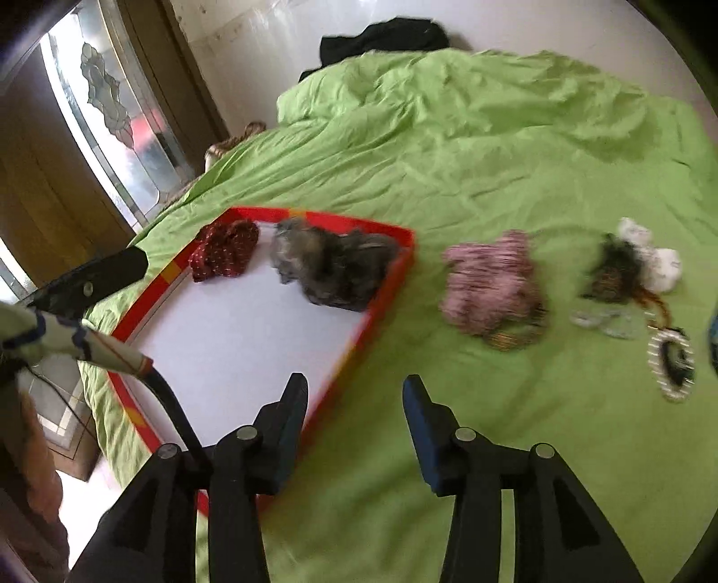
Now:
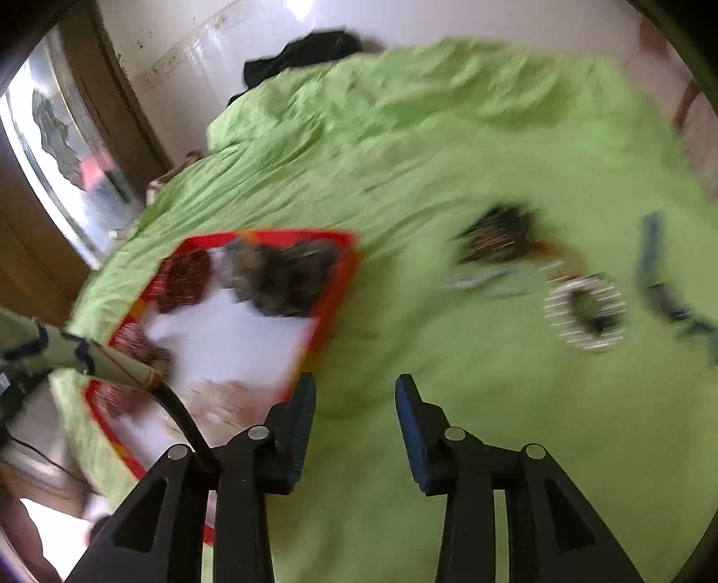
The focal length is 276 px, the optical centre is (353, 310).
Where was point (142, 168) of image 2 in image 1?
[196, 134]
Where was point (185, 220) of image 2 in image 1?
[251, 192]
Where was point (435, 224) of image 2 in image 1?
[552, 248]
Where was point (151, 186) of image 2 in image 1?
[209, 152]
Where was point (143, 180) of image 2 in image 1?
[197, 145]
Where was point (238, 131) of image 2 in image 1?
[313, 106]
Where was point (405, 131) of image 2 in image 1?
[499, 138]
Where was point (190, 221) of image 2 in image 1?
[258, 194]
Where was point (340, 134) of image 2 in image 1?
[429, 128]
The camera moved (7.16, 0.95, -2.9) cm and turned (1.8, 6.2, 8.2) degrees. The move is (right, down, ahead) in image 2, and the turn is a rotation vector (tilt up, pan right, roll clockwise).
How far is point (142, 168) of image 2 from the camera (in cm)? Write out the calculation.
Match in image 1: (196, 134)
Lens distortion: too large to triangulate
Depth by eye ~ 79.4 cm
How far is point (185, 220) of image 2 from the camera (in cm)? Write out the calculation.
Match in image 1: (251, 192)
Lens distortion: too large to triangulate
Depth by eye ~ 43.0 cm
